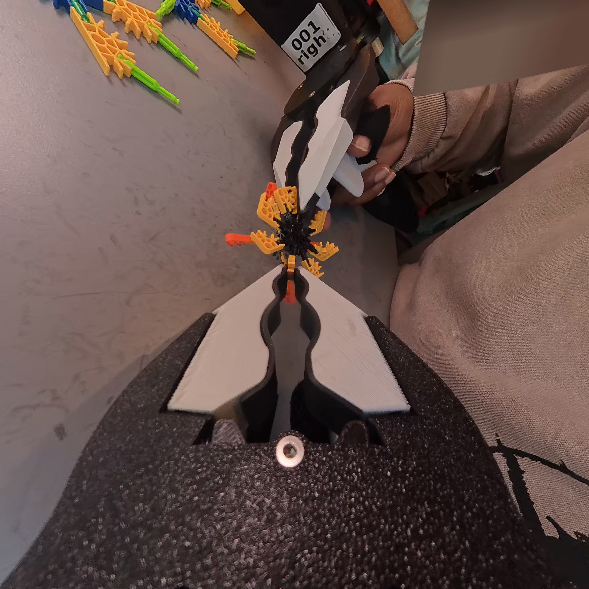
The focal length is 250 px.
[INFO] pixel column 554, row 361 distance from viewpoint (m): 0.156
[INFO] true distance pixel column 554, row 361 to pixel column 134, row 190 (m): 0.274
[INFO] est. distance pixel column 26, row 76 to pixel column 525, row 506 (m): 0.376
[INFO] closer: pixel column 117, row 76 or pixel column 26, row 76: pixel column 26, row 76
[INFO] larger camera distance pixel column 525, row 506 or pixel column 134, row 190: pixel column 525, row 506
[INFO] camera depth of pixel column 412, row 205 (m): 0.413
[INFO] sensor-to-pixel column 178, row 210 distance (m): 0.152
